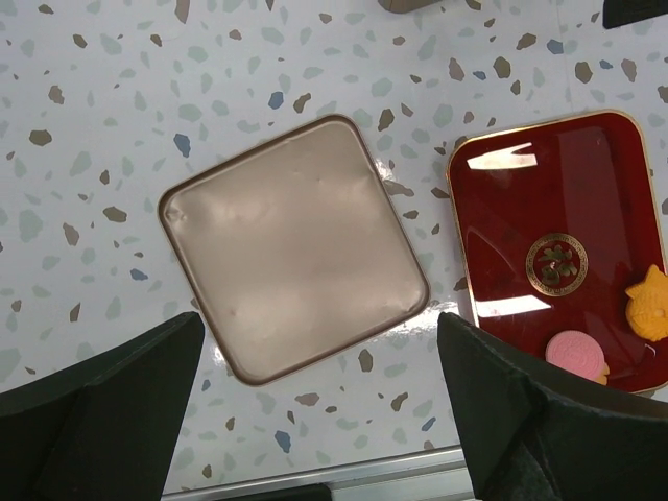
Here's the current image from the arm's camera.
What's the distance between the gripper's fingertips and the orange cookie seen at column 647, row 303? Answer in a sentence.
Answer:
The gap from the gripper tips to the orange cookie seen at column 647, row 303 is around 32.3 cm.
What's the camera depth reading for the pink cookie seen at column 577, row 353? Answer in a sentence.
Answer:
The distance from the camera to the pink cookie seen at column 577, row 353 comes out to 33.8 cm.
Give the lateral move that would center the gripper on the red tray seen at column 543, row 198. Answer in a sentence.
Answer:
For the fingers to line up with the red tray seen at column 543, row 198, the hand should shift 18.5 cm right.
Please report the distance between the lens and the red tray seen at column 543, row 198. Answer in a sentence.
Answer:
The depth of the red tray seen at column 543, row 198 is 35.1 cm.
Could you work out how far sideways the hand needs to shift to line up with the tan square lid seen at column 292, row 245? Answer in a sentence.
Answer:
The left-right offset of the tan square lid seen at column 292, row 245 with respect to the end effector is 3.2 cm left.
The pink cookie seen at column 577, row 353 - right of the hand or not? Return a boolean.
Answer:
True
